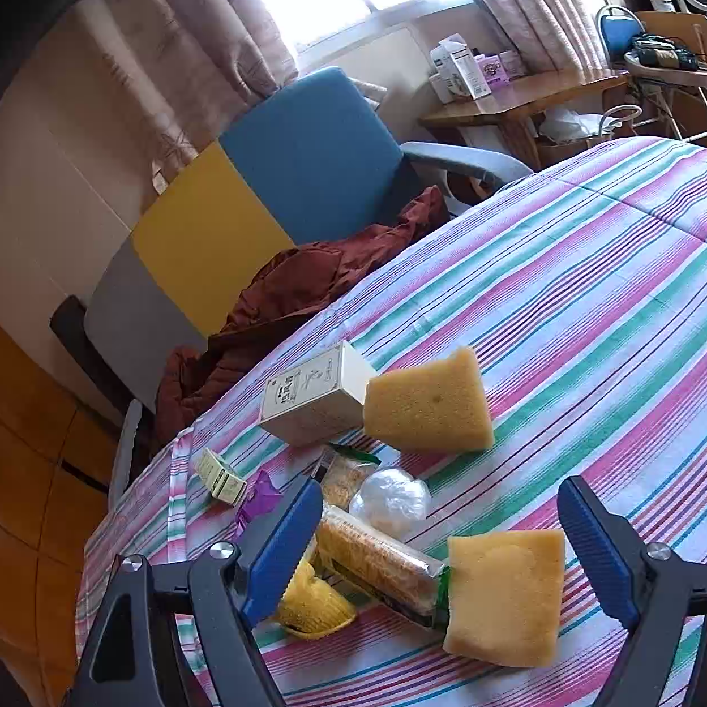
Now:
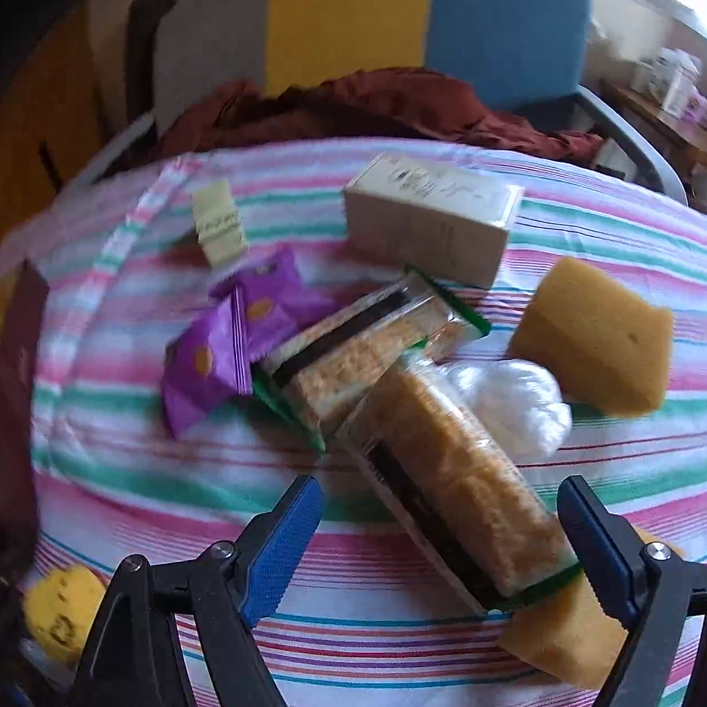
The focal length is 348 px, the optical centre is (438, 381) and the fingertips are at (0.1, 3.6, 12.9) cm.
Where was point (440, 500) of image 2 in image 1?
[365, 575]
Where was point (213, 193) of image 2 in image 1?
[205, 460]
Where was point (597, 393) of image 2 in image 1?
[452, 448]
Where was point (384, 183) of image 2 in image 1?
[274, 404]
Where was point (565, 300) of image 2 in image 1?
[378, 414]
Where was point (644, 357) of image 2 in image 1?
[455, 405]
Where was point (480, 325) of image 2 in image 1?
[369, 455]
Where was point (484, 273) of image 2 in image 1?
[361, 414]
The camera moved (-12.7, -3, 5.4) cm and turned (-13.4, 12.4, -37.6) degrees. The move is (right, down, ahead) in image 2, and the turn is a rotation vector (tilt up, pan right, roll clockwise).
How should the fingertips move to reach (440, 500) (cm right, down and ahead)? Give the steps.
Same point in image 1: (365, 575)
Lens distortion: too large to triangulate
Estimated depth ≈ 12.1 cm
Right of the camera ≈ 0.1 cm
Down from the camera ≈ 4.3 cm
Offset = (right, down, depth) - fingertips = (0.1, 4.3, 12.1) - (0.1, 3.6, 12.9) = (0.0, 0.7, -0.8) cm
Between the fingers? yes
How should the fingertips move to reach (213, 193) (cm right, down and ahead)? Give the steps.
Same point in image 1: (205, 460)
Lens distortion: too large to triangulate
Estimated depth ≈ 18.8 cm
Right of the camera ≈ -16.5 cm
Down from the camera ≈ -13.8 cm
Offset = (right, down, depth) - fingertips = (-16.5, -13.8, 18.8) - (0.1, 3.6, 12.9) = (-16.6, -17.4, 5.9) cm
Between the fingers? no
